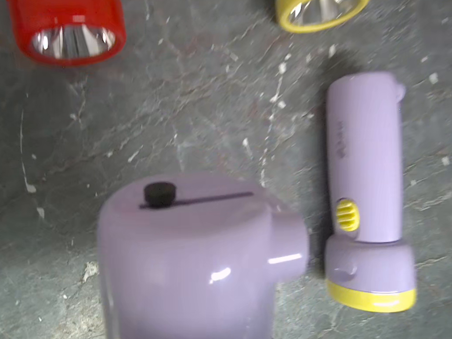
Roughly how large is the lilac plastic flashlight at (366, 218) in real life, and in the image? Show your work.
Real size ≈ 12.0 cm
Edges: (359, 74), (372, 311)
Size in the image = √((372 - 359)² + (311 - 74)²) = 237 px
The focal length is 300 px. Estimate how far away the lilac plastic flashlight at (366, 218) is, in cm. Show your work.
Distance from the camera = focal length · real size / size in the image = 300 · 12.0 / 237 = 15.2 cm
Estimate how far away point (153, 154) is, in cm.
16.5
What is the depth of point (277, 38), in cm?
17.9
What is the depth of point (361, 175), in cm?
16.1
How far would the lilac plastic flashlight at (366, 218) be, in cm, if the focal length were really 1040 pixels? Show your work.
Distance from the camera = focal length · real size / size in the image = 1040 · 12.0 / 237 = 52.7 cm
